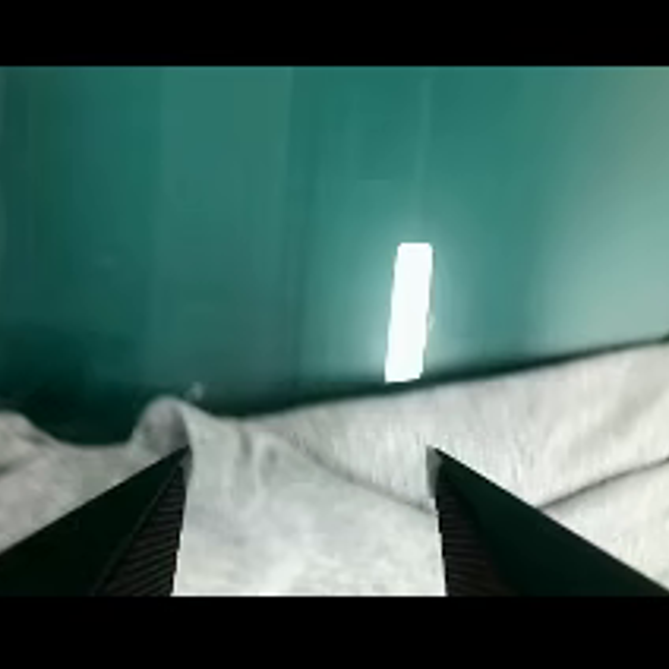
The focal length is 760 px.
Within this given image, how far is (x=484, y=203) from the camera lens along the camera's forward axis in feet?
0.988

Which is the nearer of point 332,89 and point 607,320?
point 332,89

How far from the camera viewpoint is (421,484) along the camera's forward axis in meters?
0.308

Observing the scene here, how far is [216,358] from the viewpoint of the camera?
24.4 centimetres

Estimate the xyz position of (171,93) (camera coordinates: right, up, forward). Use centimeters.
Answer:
(-4.8, 7.1, 22.3)

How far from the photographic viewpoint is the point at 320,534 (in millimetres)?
283

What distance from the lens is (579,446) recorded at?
0.358m

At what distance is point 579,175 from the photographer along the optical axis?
33.1cm

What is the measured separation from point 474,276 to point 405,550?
4.52 inches

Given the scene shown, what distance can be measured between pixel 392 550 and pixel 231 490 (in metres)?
0.082

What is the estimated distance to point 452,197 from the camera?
0.953 feet

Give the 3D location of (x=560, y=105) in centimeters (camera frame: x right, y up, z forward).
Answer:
(9.4, 9.5, 31.9)

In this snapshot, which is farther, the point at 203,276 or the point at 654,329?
the point at 654,329

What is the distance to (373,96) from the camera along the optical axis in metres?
0.266

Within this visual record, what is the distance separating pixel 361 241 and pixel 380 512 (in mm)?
107

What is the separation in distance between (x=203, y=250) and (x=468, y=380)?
132 millimetres

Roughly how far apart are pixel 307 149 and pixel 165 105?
2.00 inches

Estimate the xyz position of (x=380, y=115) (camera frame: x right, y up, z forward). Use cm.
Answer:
(1.6, 7.7, 26.7)

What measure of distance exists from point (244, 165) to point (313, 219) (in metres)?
0.031

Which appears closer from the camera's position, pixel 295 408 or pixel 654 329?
pixel 295 408

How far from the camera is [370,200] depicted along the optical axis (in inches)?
10.58
